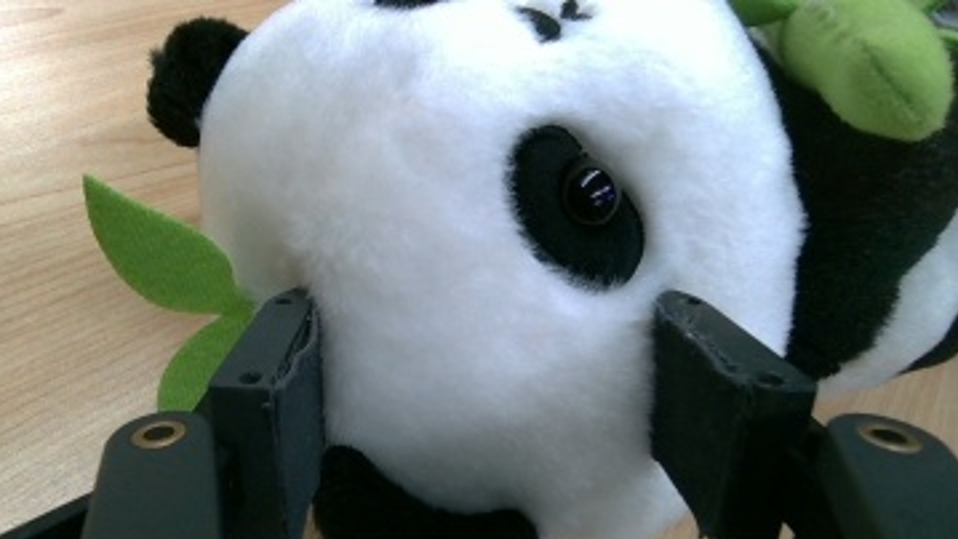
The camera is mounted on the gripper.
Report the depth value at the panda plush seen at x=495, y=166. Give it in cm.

10.1 centimetres.

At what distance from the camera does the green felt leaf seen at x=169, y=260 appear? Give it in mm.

127 millimetres.

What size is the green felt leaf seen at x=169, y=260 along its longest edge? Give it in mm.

33 millimetres.

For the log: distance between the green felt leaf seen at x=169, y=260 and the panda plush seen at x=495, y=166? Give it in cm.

7.4 centimetres.

